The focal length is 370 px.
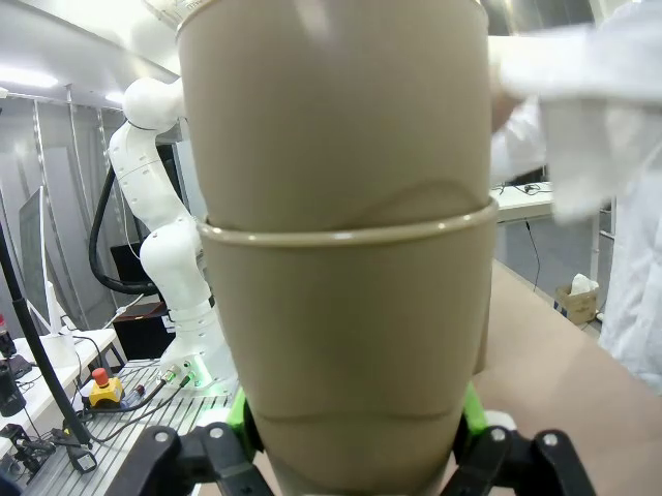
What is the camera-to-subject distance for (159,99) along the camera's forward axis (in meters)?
0.670

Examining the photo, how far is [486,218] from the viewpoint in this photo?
73 mm

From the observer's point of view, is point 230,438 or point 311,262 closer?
point 311,262

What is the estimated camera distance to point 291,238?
0.067 m

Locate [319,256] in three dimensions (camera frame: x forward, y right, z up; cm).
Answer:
(6.6, -0.2, 0.1)

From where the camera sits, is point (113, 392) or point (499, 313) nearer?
point (499, 313)

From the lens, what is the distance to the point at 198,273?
80.4 cm

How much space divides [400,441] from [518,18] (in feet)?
23.891

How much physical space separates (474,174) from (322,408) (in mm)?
62

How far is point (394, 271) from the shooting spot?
67 millimetres

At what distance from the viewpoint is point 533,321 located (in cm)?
60.4

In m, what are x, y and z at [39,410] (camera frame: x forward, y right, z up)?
(0.576, -0.632, -0.324)

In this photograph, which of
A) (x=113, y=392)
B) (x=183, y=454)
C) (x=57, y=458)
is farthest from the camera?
(x=113, y=392)

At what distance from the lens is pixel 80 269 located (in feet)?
11.548

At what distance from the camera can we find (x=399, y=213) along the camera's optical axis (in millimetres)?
65

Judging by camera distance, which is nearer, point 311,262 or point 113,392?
point 311,262

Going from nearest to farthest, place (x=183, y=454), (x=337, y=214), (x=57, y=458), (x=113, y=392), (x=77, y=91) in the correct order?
(x=337, y=214) < (x=183, y=454) < (x=57, y=458) < (x=113, y=392) < (x=77, y=91)

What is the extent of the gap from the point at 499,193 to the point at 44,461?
89.25 inches

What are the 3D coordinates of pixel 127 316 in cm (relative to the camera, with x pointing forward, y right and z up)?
(222.6, -137.5, -37.3)

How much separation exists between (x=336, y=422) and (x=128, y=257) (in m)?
2.989

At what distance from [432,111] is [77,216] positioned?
4.551 metres

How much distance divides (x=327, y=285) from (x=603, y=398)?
0.504m

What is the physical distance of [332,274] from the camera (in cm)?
6.8
